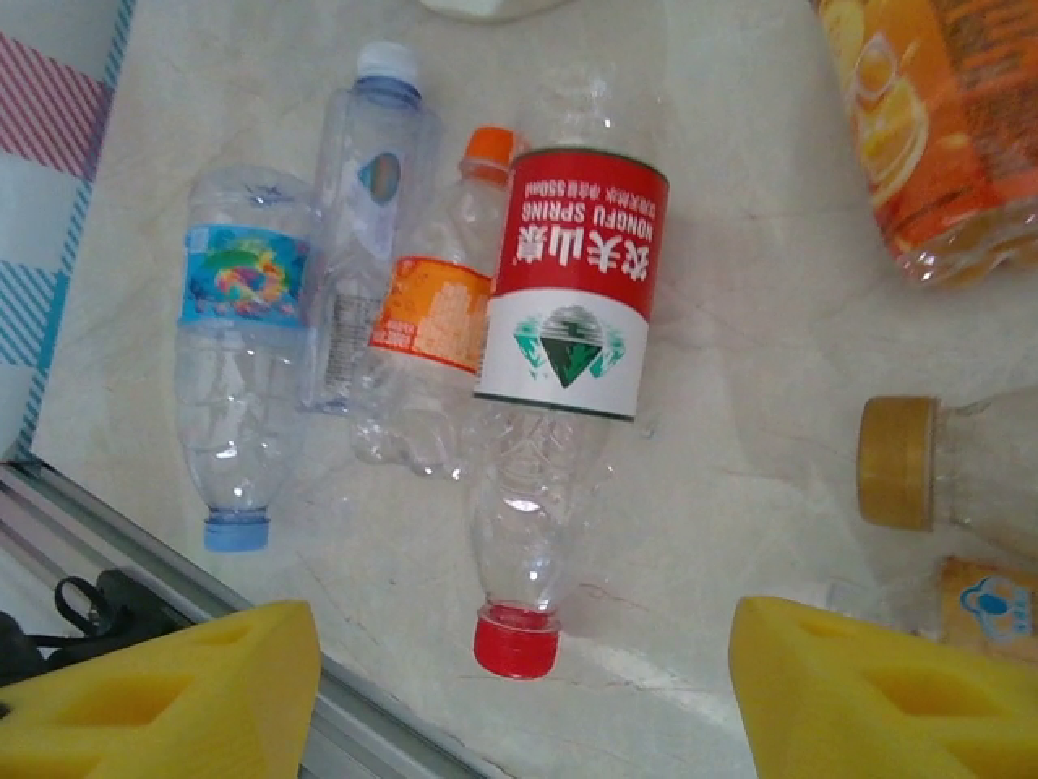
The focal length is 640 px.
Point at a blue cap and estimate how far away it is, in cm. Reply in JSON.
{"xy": [232, 531], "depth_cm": 32.4}
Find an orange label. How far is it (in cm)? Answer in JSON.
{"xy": [433, 309], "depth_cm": 25.7}
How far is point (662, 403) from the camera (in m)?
0.258
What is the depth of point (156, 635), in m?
0.389
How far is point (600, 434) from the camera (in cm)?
22.8
